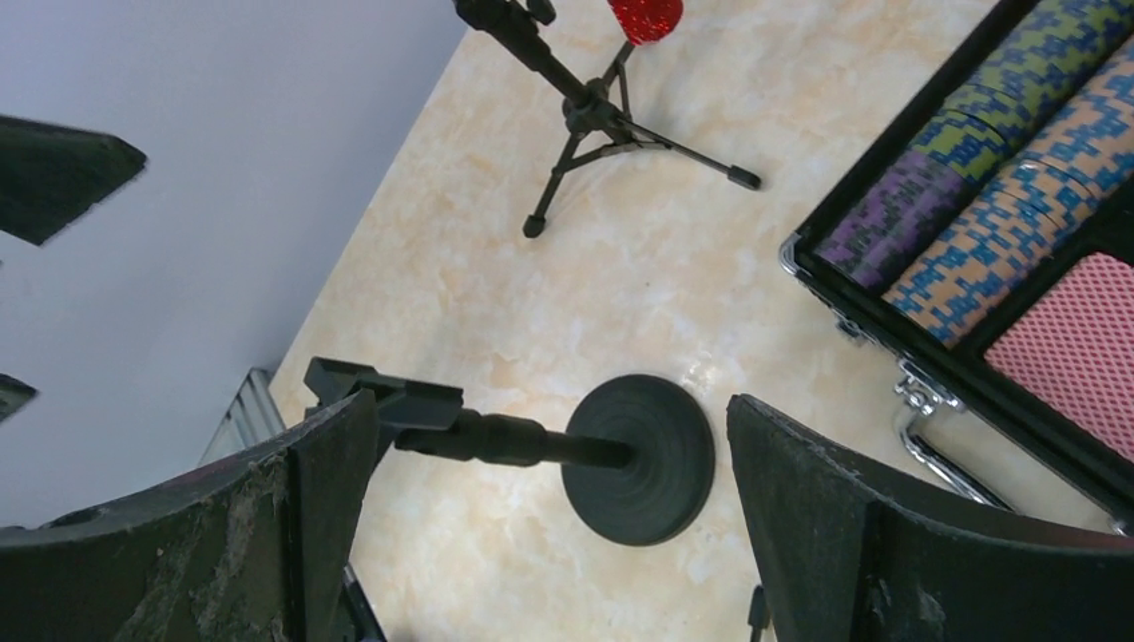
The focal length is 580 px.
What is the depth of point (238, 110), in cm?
60.0
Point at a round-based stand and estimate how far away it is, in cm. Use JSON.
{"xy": [639, 500], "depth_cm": 36.1}
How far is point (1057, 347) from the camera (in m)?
0.249
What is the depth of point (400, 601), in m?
0.486
